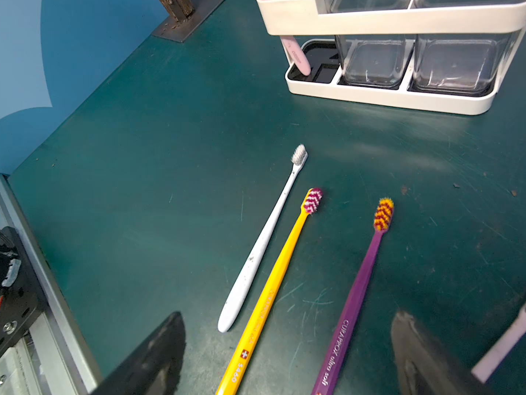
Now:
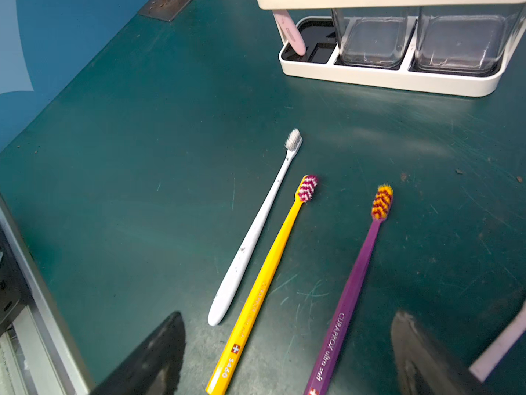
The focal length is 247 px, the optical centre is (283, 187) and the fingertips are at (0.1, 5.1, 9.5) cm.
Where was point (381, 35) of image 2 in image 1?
[381, 56]
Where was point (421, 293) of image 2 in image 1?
[421, 301]
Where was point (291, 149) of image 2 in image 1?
[297, 164]
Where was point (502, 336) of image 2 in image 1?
[499, 342]
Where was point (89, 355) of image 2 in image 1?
[102, 362]
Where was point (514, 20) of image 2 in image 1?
[504, 44]
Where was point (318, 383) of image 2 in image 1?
[323, 387]
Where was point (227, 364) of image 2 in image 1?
[236, 369]
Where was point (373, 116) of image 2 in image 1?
[374, 132]
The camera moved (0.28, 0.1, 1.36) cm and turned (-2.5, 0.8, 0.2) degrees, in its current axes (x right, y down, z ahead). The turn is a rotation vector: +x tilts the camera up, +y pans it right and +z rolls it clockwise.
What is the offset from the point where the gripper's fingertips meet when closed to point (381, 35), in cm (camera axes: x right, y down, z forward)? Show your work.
Match in image 1: (381, 56)
Lens distortion: small
With the camera's turn undone = (381, 56) rotated by (2.5, -0.8, -0.2) degrees = (379, 42)
Parallax in y = 42 - 35 = 7 px, too small to triangulate
Estimated depth ~ 24.2 cm
Right of the camera ~ 9.6 cm
Down from the camera ~ -13.9 cm
From the fingertips = (right, down, depth) - fingertips = (9.6, -13.9, 24.2) - (0.1, 5.1, 9.5) = (9.5, -19.0, 14.7) cm
Between the fingers? no
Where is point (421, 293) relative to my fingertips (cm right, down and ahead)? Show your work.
Match in image 1: (421, 301)
Lens distortion: small
With the camera's turn undone = (421, 301) rotated by (2.5, -0.8, -0.2) degrees = (414, 287)
Parallax in x = 414 - 421 = -7 px, too small to triangulate
Estimated depth ~ 17.7 cm
Right of the camera ~ 9.9 cm
Down from the camera ~ 7.1 cm
From the fingertips = (right, down, depth) - fingertips = (9.9, 7.1, 17.7) - (0.1, 5.1, 9.5) = (9.8, 2.0, 8.2) cm
Between the fingers? no
